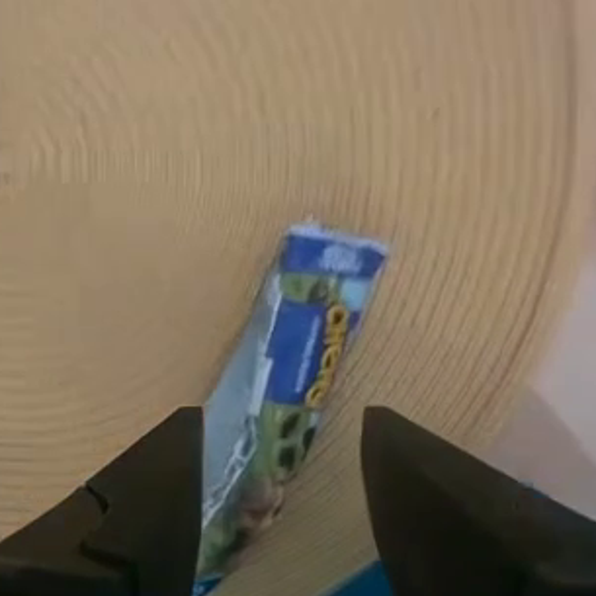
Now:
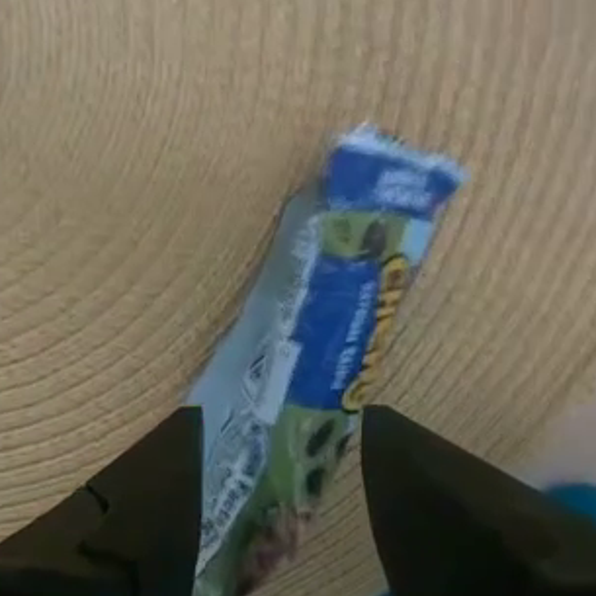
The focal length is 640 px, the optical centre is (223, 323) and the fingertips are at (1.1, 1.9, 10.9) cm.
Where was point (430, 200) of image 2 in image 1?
[362, 266]
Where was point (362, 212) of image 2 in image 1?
[311, 273]
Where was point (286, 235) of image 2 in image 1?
[264, 291]
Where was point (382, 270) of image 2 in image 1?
[327, 312]
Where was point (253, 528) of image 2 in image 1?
[244, 492]
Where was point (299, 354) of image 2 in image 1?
[271, 366]
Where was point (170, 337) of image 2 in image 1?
[196, 362]
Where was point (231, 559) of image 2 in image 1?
[230, 513]
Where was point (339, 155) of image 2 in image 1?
[291, 237]
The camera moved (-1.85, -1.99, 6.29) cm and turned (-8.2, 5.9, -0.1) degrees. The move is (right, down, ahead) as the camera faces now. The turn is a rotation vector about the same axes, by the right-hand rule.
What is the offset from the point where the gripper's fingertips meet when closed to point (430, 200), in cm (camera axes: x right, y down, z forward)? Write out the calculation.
In image 1: (362, 266)
Lens distortion: small
Without the rotation = (362, 266) rotated by (8.2, -5.9, 0.1) degrees = (297, 174)
Disparity in x = 297 − 430 = -133 px
Pixels from centre = 297 − 223 = 74 px
Depth = (focal length × move right − pixels from centre × move ahead) / disparity = (640 × (-1.85) − 74 × 6.29) / (-133) = (-1184 − 465.46) / (-133) = -1649.46 / (-133) = 12.4 cm
Right of the camera = (x − centre x) × depth / focal length = (430 − 223) × 12.4 / 640 = 4.0 cm
Down from the camera = (y − centre y) × depth / focal length = (200 − 323) × 12.4 / 640 = -2.4 cm
Offset = (right, down, depth) − fingertips = (4.0, -2.4, 12.4) − (1.1, 1.9, 10.9) = (2.9, -4.3, 1.5) cm
If I closed now, would that point be between the fingertips? no
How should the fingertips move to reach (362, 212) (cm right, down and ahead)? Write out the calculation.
In image 1: (311, 273)
Lens distortion: small
Without the rotation = (311, 273) rotated by (8.2, -5.9, 0.1) degrees = (246, 180)
Disparity in x = 246 − 362 = -116 px
Pixels from centre = 246 − 223 = 23 px
Depth = (focal length × move right − pixels from centre × move ahead) / disparity = (640 × (-1.85) − 23 × 6.29) / (-116) = (-1184 − 144.67) / (-116) = -1328.67 / (-116) = 11.5 cm
Right of the camera = (x − centre x) × depth / focal length = (362 − 223) × 11.5 / 640 = 2.5 cm
Down from the camera = (y − centre y) × depth / focal length = (212 − 323) × 11.5 / 640 = -2.0 cm
Offset = (right, down, depth) − fingertips = (2.5, -2.0, 11.5) − (1.1, 1.9, 10.9) = (1.4, -3.9, 0.6) cm
If I closed now, would that point be between the fingertips? no
